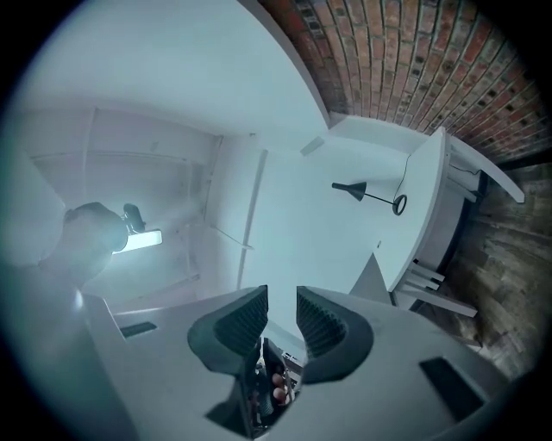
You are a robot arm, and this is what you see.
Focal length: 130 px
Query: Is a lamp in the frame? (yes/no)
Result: yes
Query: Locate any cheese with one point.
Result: I'd need a view that shows the cheese, and this one doesn't.
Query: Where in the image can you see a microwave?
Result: I don't see the microwave anywhere in the frame.
